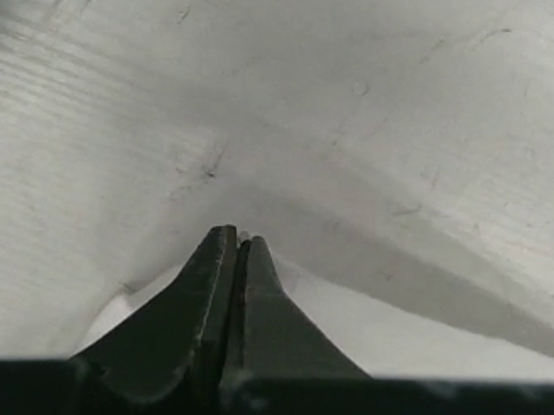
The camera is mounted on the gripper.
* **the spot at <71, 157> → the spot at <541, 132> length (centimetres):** 13.3
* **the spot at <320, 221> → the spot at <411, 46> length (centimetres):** 5.7
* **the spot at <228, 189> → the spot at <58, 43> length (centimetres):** 6.1
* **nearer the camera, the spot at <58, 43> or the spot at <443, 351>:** spot at <58, 43>
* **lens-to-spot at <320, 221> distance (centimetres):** 19.8
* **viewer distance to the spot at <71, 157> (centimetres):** 18.0
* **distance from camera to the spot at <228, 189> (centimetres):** 19.0
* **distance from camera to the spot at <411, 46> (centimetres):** 17.4
